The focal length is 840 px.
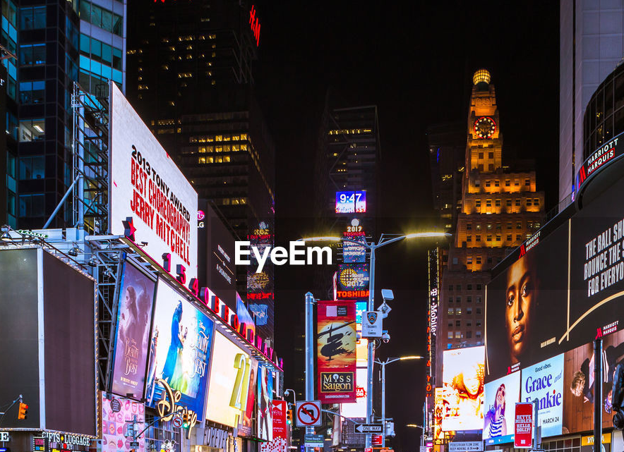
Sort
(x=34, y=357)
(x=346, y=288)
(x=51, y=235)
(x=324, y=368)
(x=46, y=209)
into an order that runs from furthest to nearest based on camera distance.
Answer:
(x=46, y=209)
(x=51, y=235)
(x=34, y=357)
(x=346, y=288)
(x=324, y=368)

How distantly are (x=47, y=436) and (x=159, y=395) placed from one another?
1652 centimetres

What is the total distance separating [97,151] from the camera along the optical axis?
214 feet

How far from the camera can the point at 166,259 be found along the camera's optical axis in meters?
65.7

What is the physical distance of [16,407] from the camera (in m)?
46.7

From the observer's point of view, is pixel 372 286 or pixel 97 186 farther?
pixel 97 186

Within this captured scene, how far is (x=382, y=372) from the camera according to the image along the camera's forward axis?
5054 centimetres

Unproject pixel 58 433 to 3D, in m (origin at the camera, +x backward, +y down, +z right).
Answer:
(-47.81, 11.78, -14.34)

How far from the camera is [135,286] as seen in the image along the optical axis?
189ft

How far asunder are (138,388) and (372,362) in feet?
119

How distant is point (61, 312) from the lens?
49.6m

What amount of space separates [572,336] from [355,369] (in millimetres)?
42901

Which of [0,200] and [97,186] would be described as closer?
[0,200]

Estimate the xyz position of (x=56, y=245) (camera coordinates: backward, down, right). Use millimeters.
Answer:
(-55886, 1273, -16769)

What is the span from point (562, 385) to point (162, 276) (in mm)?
32282

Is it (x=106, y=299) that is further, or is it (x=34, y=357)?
(x=106, y=299)

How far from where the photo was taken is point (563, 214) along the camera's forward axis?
234 ft

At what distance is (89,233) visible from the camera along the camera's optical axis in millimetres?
58700

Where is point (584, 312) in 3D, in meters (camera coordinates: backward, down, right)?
(-60.37, 6.29, 19.95)

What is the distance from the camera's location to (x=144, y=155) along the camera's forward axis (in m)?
62.3

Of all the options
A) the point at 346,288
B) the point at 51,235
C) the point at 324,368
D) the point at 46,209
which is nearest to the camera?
the point at 324,368

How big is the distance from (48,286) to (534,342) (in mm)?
43506

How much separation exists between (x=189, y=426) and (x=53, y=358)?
24487 millimetres
